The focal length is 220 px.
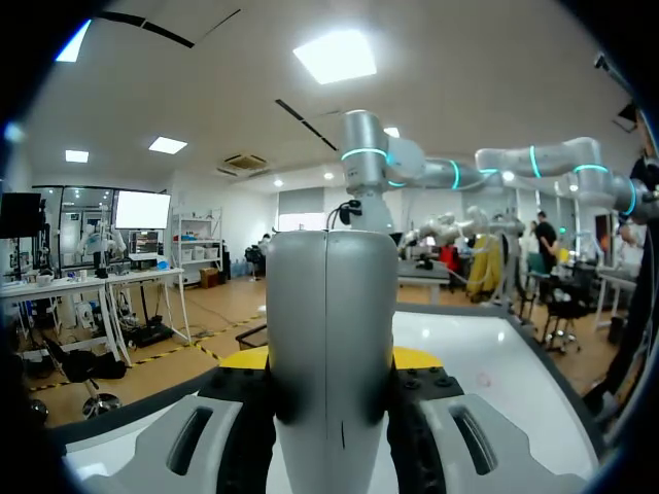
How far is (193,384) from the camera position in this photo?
0.262m

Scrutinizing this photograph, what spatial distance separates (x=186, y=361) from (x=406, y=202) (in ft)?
15.868

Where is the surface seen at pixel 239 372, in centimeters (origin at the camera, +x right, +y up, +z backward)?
(-3.9, -4.8, -7.3)

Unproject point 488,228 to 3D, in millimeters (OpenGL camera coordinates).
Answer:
(1195, 201, -1383)

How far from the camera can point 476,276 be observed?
295.6cm

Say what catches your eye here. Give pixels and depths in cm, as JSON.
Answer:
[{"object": "probe", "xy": [332, 300], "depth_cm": 7.1}]

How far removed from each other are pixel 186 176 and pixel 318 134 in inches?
125.90

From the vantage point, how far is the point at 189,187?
3964 mm

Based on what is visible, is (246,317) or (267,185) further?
(267,185)

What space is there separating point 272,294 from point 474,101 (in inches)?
114.73

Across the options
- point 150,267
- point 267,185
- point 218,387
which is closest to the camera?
point 218,387

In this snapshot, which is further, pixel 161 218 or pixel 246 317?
pixel 246 317

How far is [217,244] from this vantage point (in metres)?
4.625

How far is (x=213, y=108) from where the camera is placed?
192.8 cm

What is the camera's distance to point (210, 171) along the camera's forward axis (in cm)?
408.5

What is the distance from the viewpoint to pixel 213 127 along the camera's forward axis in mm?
2367

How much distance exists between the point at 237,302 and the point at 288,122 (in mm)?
2825

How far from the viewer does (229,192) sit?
484.9cm
